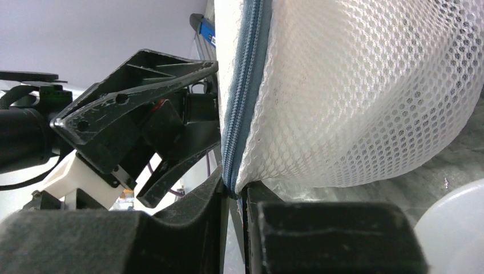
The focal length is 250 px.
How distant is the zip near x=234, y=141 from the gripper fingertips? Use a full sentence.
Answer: The straight-line distance between the gripper tips and the zip is 6.1 cm.
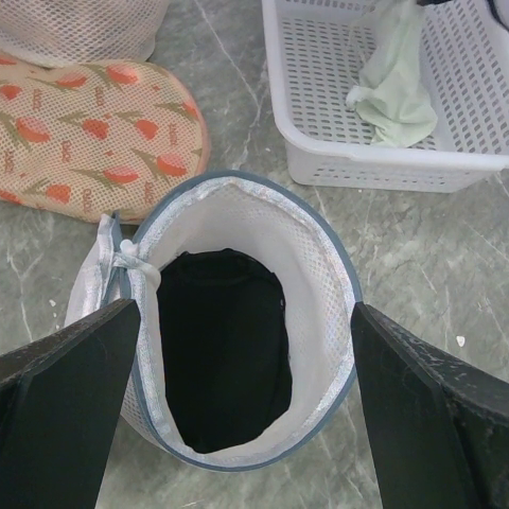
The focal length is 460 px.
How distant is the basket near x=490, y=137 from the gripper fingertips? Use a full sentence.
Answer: The straight-line distance between the gripper tips and the basket near x=490, y=137 is 43.8 cm.
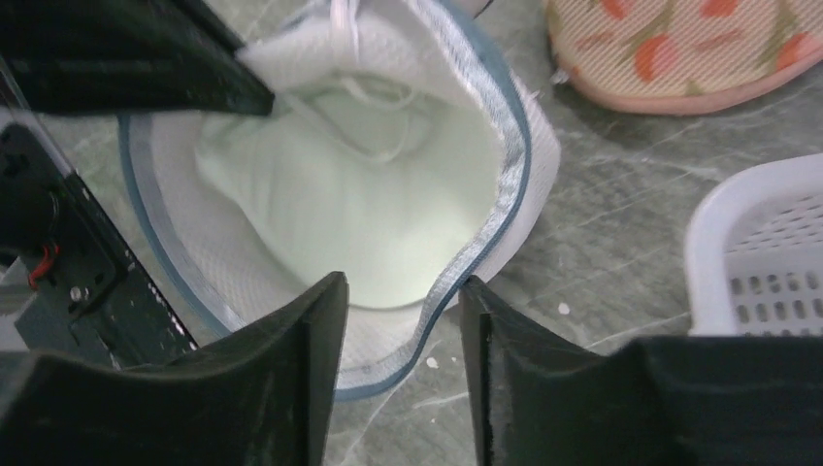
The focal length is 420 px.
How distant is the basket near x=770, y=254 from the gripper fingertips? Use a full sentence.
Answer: The straight-line distance between the gripper tips and the basket is 22.4 cm.
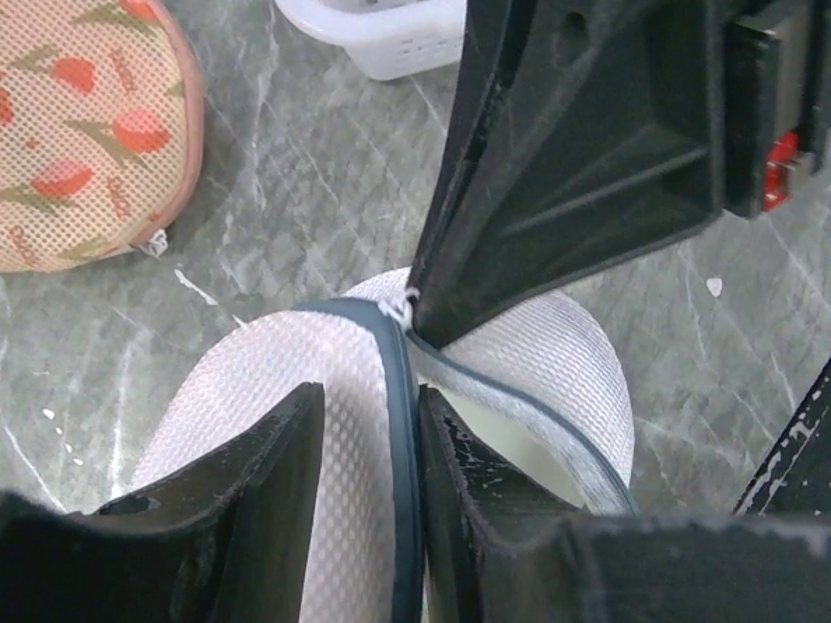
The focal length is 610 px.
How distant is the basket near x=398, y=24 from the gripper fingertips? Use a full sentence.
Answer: The straight-line distance between the gripper tips and the basket is 16.5 cm.
